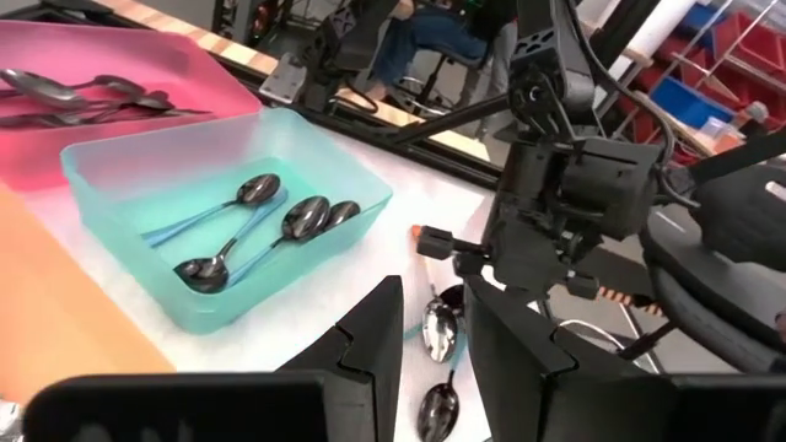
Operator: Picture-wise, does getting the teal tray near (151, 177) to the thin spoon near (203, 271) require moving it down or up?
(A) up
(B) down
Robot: (B)
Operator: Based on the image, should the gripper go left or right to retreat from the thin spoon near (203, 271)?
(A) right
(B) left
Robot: (A)
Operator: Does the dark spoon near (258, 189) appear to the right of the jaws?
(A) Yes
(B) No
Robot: (B)
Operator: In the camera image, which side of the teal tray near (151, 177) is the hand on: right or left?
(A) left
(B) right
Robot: (B)
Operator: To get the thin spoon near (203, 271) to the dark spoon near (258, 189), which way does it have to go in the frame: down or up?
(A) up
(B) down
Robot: (A)
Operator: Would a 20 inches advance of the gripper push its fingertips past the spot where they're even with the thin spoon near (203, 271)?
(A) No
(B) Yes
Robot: (B)
